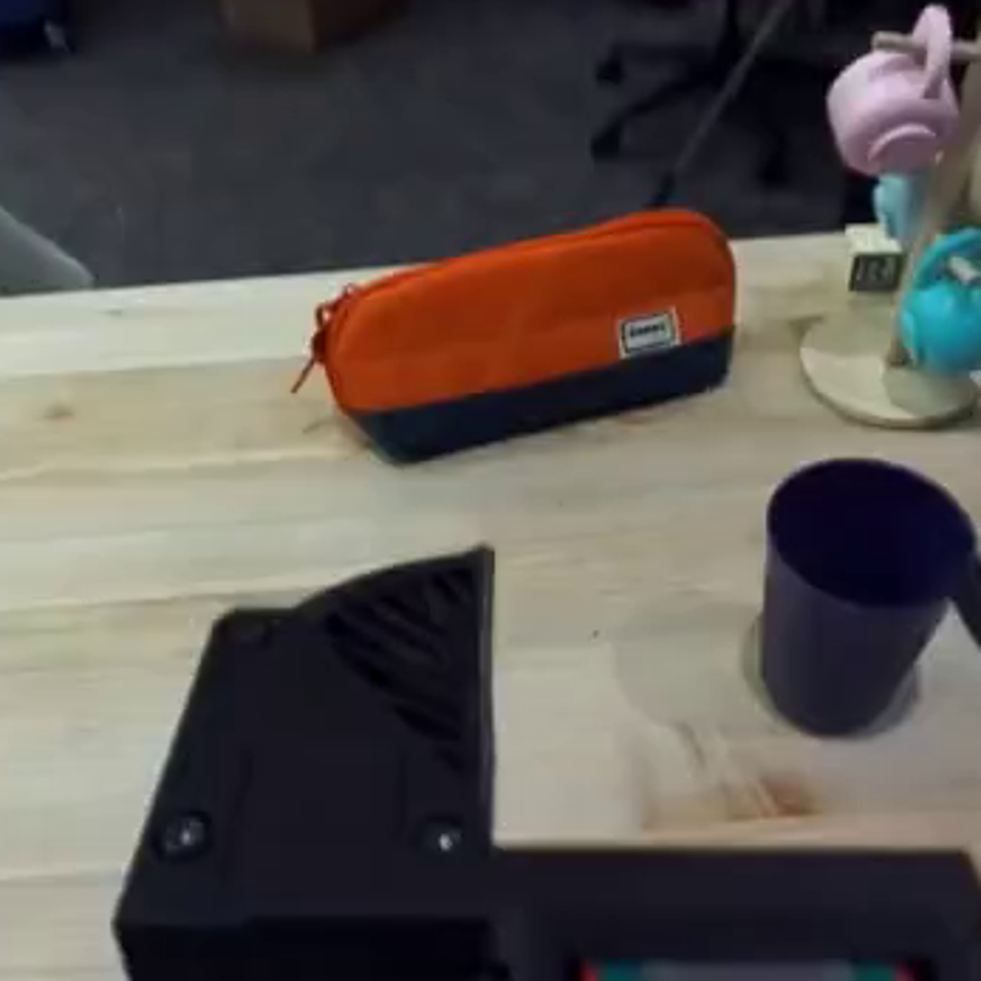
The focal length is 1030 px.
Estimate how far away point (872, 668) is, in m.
0.39
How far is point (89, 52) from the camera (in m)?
3.51
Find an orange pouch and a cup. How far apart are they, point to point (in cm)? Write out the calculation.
Orange pouch: pixel (547, 332), depth ≈ 54.6 cm
Cup: pixel (874, 538), depth ≈ 42.5 cm
Gap across the image ≈ 16.6 cm
Depth gap = 54.6 - 42.5 = 12.1 cm
Straight-line distance = √(gap across the image² + depth gap²) = √(16.6² + 12.1²) = 20.5 cm
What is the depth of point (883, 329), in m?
0.61
